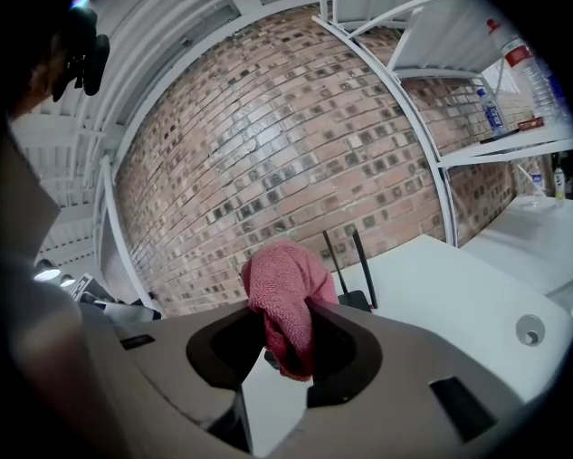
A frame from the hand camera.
If I drew a straight line from pixel (346, 313) to the cloth near (284, 301), how long would it be, in metres? Digits only. 0.040
Tell me the distance from the viewpoint to the cloth near (284, 301). (Unit: metres) Digits only. 0.082
Do you think pixel (214, 262) or pixel (323, 310) is closer to the camera? pixel (323, 310)
In this picture, how far from the camera is pixel (275, 251), in metres? Digits only. 0.107
Find the real distance, not the image one, between pixel (275, 251) and pixel (281, 289). (Unit: metres) Digits only. 0.031
